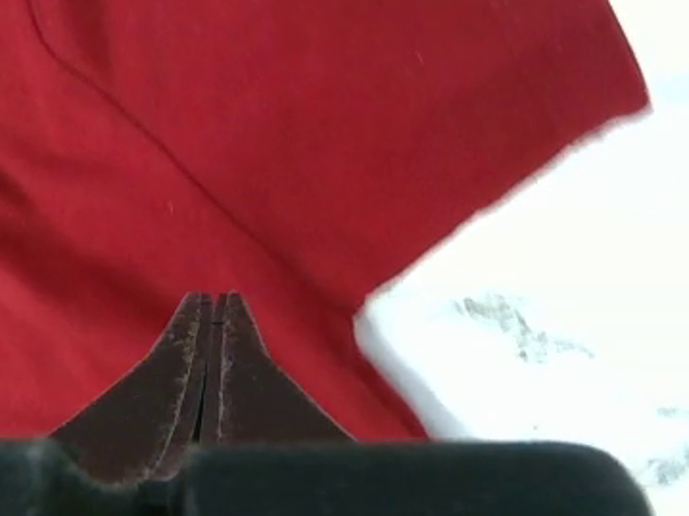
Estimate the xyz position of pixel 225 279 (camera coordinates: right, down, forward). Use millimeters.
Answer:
(-38, 7, 235)

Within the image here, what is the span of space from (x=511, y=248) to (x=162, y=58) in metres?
0.114

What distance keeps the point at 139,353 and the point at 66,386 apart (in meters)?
0.033

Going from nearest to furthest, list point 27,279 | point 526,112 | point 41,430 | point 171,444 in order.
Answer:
point 171,444, point 526,112, point 27,279, point 41,430

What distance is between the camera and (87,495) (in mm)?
41

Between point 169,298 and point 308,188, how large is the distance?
60mm

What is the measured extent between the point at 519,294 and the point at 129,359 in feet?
0.414

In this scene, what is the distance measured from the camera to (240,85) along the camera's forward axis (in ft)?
0.699

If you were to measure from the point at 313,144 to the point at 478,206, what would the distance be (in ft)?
0.161

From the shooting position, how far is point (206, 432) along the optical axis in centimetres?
8.2

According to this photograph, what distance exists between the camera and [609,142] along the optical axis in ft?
0.673

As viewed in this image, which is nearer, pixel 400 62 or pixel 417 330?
pixel 400 62

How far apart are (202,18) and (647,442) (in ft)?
0.577

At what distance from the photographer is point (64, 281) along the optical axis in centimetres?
24.5

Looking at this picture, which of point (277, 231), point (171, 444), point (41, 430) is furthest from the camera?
point (41, 430)

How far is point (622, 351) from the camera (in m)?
0.223

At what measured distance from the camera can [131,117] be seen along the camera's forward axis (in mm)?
224

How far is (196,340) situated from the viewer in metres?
0.114

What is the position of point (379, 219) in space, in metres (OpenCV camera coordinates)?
(0.009, -0.011, 0.220)

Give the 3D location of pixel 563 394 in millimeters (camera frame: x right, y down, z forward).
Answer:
(62, 39, 230)

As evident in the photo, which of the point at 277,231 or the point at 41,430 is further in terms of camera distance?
the point at 41,430

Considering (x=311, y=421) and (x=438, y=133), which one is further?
(x=438, y=133)

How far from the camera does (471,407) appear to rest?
23.7 cm
